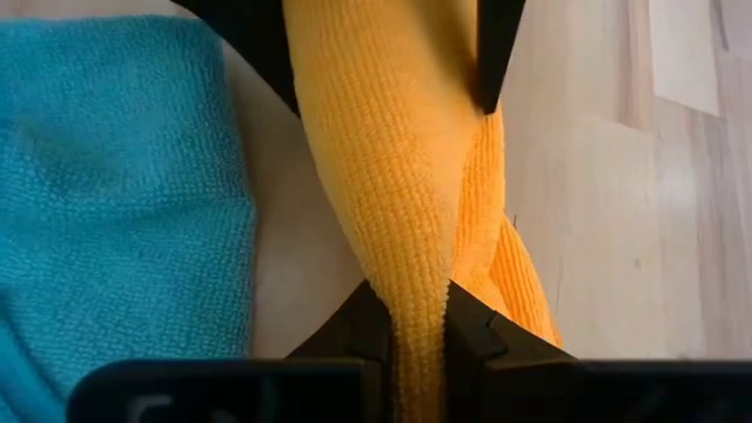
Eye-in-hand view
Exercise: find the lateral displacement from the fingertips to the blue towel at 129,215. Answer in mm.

Left by 86 mm

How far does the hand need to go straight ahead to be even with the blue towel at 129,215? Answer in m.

0.013 m

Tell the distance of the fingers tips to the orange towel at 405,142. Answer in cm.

4.0 cm

